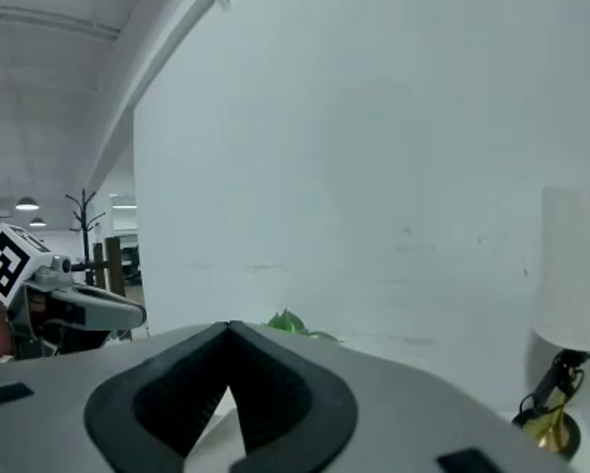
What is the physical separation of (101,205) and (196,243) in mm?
4299

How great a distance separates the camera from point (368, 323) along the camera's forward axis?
467mm

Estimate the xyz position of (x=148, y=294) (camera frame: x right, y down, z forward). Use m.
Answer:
(-0.838, 0.367, 1.120)

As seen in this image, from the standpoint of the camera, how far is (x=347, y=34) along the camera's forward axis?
16.08 inches

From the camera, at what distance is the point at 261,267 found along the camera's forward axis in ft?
2.020

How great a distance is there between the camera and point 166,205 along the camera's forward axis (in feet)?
2.986

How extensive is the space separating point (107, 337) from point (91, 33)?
2.853 m

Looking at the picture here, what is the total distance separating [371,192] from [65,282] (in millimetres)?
517

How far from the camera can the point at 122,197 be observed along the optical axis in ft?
11.859

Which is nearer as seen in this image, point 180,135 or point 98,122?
point 180,135

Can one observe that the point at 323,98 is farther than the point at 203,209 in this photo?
No

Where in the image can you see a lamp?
(574,279)

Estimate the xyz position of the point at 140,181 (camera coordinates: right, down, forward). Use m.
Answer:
(-0.924, -0.328, 1.105)

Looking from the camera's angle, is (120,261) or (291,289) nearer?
(291,289)

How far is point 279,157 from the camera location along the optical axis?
0.552 meters

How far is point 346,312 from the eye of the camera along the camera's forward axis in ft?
1.618

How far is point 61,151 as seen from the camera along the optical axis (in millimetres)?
2668

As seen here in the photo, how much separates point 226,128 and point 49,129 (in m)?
4.427
